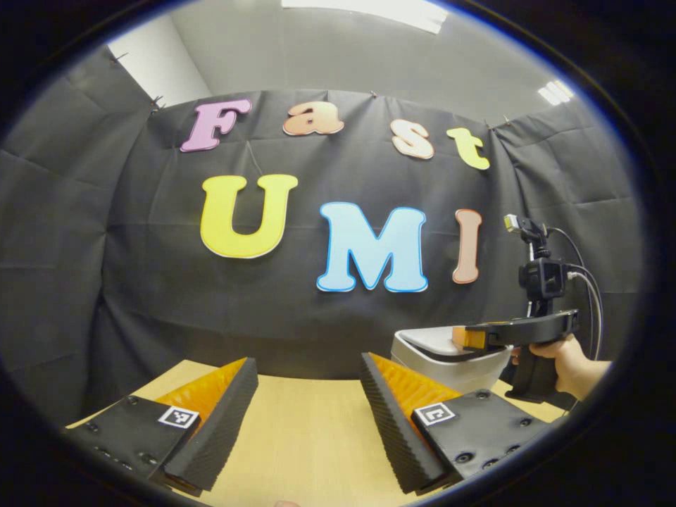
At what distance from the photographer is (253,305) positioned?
0.723 meters

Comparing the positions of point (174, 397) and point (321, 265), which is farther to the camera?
point (321, 265)

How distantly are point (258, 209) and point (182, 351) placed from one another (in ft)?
2.320

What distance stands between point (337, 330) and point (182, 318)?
590 mm

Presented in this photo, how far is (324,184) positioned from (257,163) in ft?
0.927

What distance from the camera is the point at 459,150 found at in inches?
38.75

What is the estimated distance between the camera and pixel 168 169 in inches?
28.19

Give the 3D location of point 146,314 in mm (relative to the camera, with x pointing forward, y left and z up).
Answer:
(631, 760, -278)

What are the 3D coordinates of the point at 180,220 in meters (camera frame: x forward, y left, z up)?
(0.706, 0.597, 0.155)

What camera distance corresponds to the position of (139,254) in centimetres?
65.0

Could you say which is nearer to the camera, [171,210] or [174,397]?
[174,397]

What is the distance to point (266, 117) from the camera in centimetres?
82.6

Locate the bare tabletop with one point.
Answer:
(306, 436)

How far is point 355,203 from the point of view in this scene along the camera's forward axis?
2.711 ft

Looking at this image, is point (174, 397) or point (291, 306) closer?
point (174, 397)

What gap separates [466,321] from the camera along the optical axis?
85.1 cm

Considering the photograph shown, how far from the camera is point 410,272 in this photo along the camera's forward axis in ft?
2.646

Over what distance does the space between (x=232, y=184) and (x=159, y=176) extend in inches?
15.26

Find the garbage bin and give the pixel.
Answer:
(450, 362)
